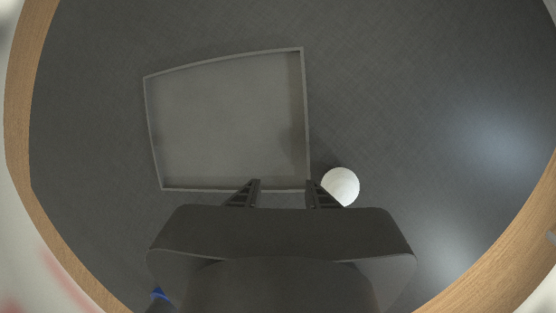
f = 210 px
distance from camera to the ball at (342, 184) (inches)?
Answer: 7.3 in
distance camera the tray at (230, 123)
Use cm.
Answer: 21.8 cm
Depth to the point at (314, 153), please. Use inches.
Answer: 8.6 in
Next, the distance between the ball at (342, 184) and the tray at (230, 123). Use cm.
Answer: 12.9 cm
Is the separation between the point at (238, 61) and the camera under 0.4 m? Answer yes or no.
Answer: Yes
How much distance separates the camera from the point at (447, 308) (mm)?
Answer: 1064 mm
